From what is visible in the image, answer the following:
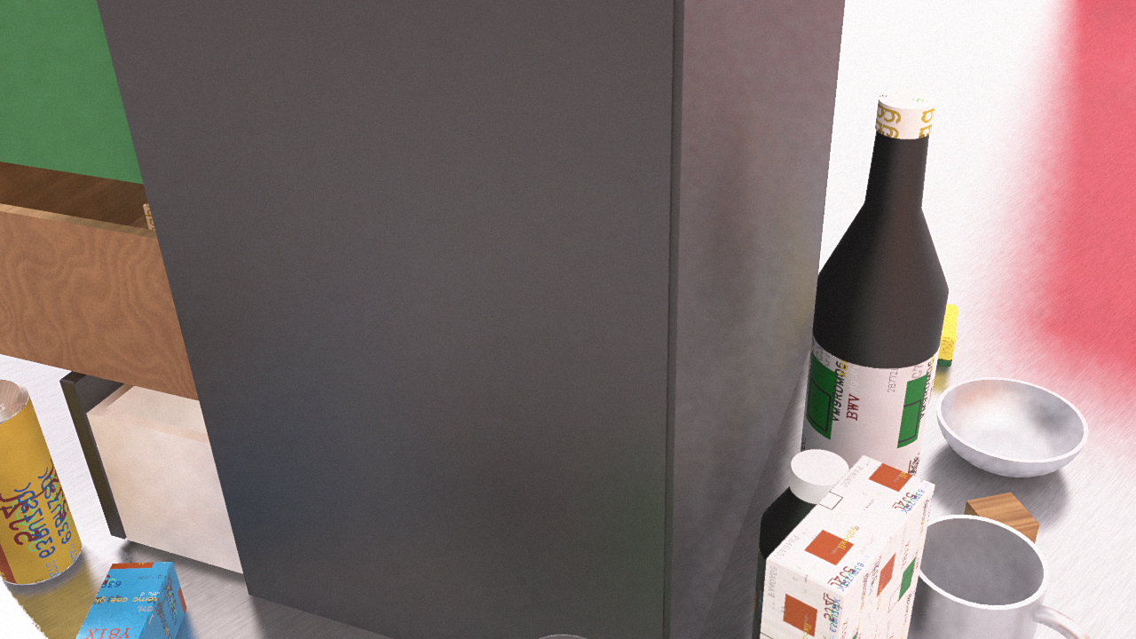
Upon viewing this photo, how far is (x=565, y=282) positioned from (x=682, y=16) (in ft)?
0.434

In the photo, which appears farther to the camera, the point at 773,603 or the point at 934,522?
the point at 934,522

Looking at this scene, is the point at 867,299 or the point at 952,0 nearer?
the point at 867,299

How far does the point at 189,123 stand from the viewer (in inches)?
20.61

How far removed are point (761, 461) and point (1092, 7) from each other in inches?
53.63

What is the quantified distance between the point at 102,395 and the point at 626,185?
1.388 ft

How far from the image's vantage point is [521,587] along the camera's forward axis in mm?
601

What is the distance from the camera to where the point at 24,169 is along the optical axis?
0.745 meters

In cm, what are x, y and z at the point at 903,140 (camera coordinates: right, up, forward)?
(18.2, 9.7, 58.9)

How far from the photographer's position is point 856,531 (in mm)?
491

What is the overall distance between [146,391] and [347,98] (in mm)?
341

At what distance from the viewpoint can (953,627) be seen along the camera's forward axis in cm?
59.0

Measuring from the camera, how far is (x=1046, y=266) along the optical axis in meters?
1.041

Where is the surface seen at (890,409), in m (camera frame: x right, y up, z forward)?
(0.194, -0.054, 0.653)

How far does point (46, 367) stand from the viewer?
94.6 centimetres

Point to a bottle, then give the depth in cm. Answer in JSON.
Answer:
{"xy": [880, 306], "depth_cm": 62.0}

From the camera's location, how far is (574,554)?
1.876 ft
